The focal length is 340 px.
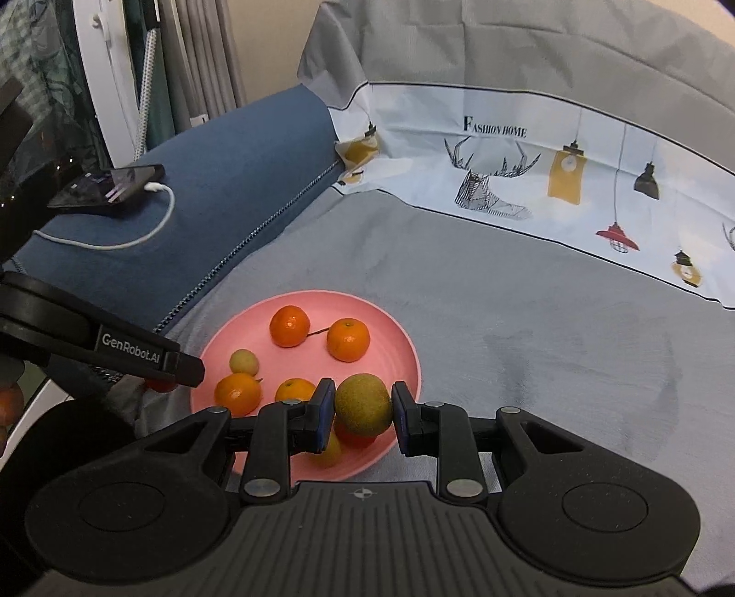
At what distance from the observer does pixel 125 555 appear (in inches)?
1.27

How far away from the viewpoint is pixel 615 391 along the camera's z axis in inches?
10.42

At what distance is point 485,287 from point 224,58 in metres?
0.973

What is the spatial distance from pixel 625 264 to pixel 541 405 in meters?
0.298

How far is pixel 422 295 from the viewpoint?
0.377 m

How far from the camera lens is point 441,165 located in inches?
22.72

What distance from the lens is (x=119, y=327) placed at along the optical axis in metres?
0.096

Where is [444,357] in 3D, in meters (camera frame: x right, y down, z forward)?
(0.074, 0.046, 0.317)

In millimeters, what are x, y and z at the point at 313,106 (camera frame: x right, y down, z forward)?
(-89, -347, 515)

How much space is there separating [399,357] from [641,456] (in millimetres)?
250

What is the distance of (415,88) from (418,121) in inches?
2.61

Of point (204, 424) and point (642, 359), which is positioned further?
point (642, 359)

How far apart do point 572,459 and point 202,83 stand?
1.057m

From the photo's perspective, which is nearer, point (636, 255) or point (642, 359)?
point (642, 359)

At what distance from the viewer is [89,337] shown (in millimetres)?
84

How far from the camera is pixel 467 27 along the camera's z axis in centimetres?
42.8

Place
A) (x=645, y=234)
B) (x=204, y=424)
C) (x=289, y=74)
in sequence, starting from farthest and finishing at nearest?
1. (x=289, y=74)
2. (x=645, y=234)
3. (x=204, y=424)

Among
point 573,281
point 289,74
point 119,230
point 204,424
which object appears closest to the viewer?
point 204,424

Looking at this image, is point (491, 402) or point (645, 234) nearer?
point (491, 402)

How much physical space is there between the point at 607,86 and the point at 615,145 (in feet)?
0.355

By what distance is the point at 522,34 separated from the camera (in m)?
0.393

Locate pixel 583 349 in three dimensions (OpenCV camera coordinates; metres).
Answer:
(0.227, 0.043, 0.307)

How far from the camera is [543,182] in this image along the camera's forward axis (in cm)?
51.7
